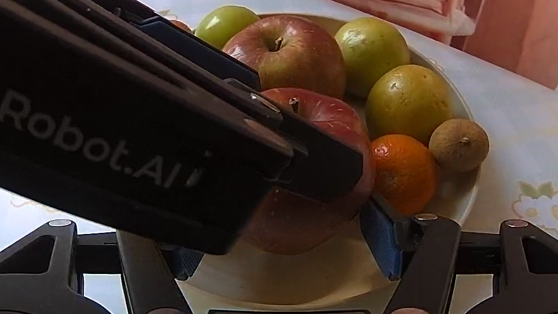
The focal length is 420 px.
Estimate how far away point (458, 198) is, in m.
0.175
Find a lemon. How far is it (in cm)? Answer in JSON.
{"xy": [408, 101], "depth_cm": 19.7}
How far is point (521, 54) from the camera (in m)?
0.392
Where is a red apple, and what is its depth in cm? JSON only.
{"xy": [290, 51], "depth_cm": 18.9}
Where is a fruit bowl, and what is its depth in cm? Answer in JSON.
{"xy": [337, 274], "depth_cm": 15.6}
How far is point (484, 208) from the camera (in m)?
0.196
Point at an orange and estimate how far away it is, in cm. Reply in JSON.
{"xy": [405, 164], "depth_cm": 17.2}
